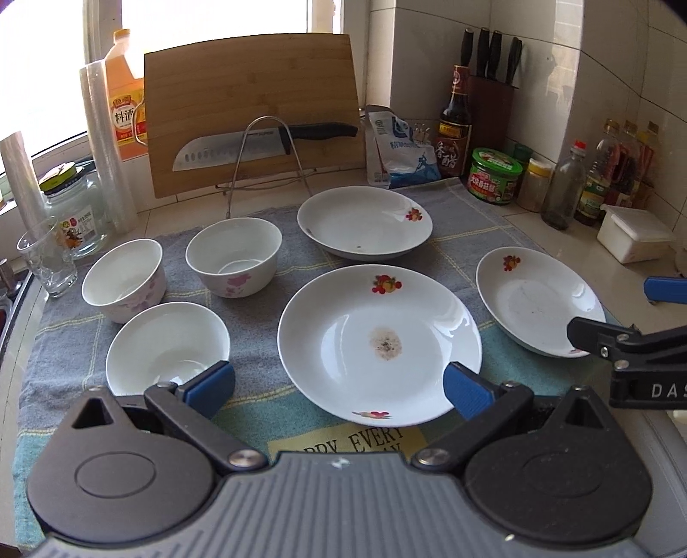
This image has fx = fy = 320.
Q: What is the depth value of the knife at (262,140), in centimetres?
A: 44.5 cm
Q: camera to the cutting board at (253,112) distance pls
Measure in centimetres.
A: 43.3 cm
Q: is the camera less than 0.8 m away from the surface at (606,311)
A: Yep
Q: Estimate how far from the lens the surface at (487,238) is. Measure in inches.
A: 17.7 in
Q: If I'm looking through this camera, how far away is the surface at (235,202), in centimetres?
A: 51.4 cm
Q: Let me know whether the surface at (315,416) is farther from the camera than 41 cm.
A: Nope
